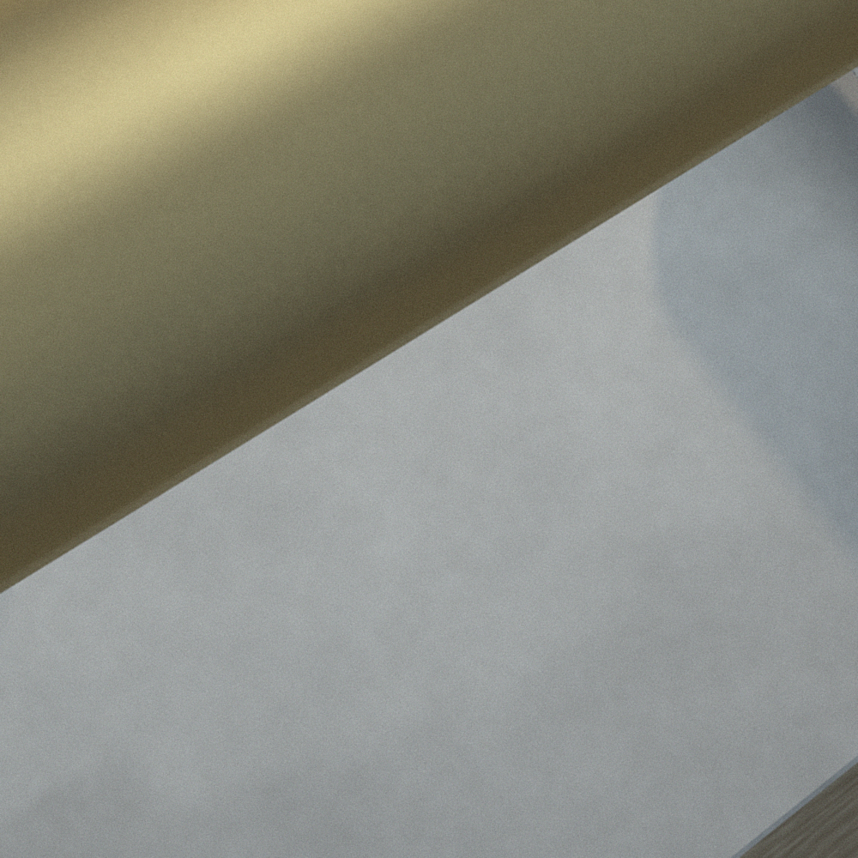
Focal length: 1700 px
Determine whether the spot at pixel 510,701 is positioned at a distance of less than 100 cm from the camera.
Yes
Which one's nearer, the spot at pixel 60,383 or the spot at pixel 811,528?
spot at pixel 60,383
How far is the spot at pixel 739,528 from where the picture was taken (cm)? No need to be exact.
63
